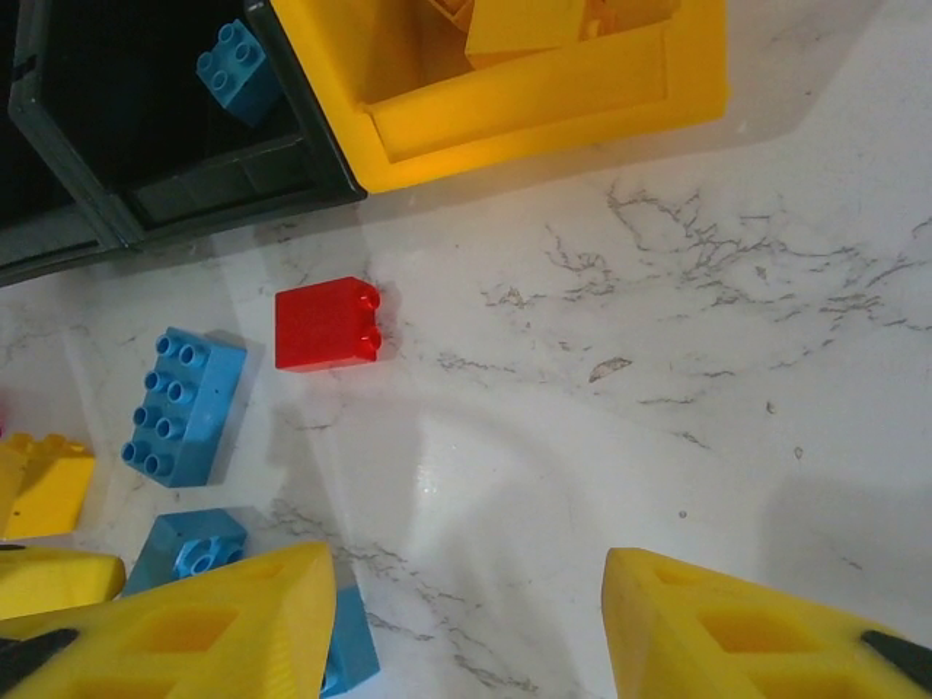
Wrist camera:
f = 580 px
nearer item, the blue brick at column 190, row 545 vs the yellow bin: yellow bin
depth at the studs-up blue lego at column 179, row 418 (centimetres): 23.9
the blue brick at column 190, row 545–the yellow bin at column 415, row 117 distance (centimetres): 17.7
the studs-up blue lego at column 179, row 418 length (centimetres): 6.3
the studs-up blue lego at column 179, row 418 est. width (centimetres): 3.6
